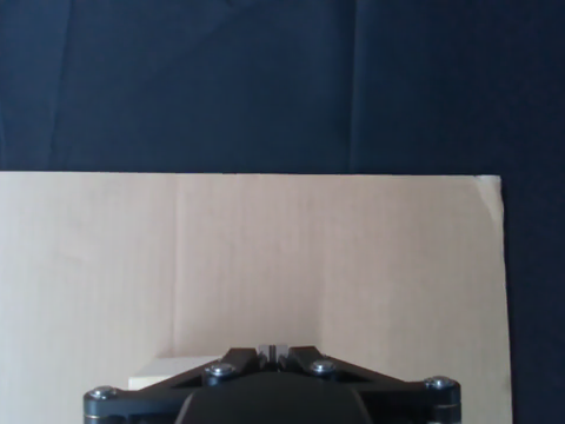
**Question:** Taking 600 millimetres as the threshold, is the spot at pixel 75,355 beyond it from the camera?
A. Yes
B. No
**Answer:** B. No

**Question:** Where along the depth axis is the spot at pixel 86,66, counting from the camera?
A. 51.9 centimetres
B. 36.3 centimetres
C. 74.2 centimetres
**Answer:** B. 36.3 centimetres

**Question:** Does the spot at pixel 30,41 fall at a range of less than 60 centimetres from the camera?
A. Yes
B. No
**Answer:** A. Yes

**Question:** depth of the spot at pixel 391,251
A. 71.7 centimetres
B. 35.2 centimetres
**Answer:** B. 35.2 centimetres

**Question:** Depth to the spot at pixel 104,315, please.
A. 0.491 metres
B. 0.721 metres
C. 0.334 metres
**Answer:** C. 0.334 metres

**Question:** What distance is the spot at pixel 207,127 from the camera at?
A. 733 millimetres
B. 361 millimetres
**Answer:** B. 361 millimetres

